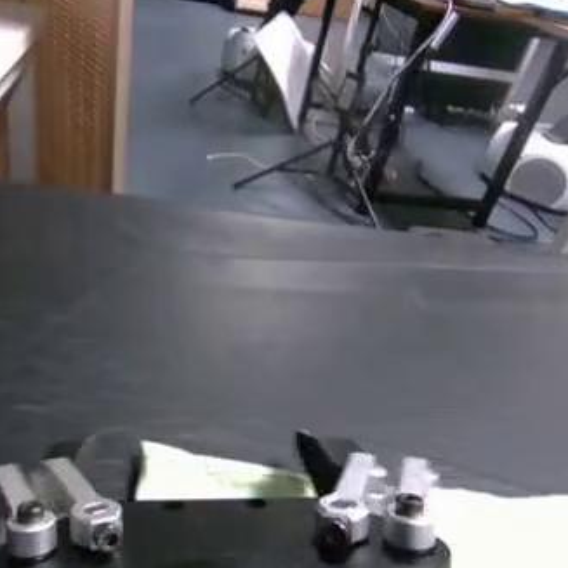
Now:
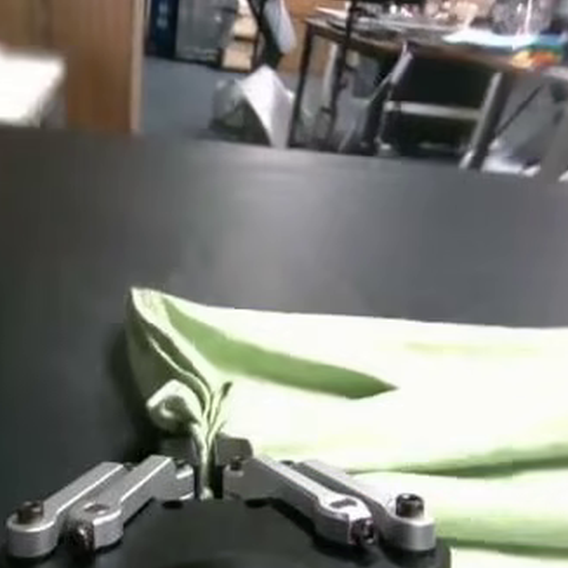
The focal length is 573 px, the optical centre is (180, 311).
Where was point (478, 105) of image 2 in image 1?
[515, 67]
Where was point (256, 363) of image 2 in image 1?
out of view
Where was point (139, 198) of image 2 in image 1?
[81, 386]
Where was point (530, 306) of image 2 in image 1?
out of view
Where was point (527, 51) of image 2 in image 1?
out of view
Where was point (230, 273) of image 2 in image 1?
out of view
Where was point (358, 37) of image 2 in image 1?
out of view
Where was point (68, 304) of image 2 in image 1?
out of view
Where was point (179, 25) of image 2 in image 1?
out of view
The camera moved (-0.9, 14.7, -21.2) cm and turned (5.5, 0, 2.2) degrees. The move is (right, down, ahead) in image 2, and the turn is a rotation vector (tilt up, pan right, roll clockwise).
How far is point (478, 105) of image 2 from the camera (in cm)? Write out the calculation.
Same point in image 1: (515, 67)
Lens distortion: small
Corrected for the turn = (515, 67) rotated by (-5.5, 0, -2.2) degrees = (495, 118)
Shift in x = 495 − 478 = 17 px
Pixels from centre = 495 − 180 = 315 px
Depth = (focal length × move right − pixels from centre × move ahead) / shift = (573 × (-0.9) − 315 × (-21.2)) / 17 = (-515.7 − (-6678)) / 17 = 6162.3 / 17 = 362.5 cm
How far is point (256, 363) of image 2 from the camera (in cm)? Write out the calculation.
Same point in image 1: out of view, so can't triangulate
Estimated depth ≈ 28.1 cm
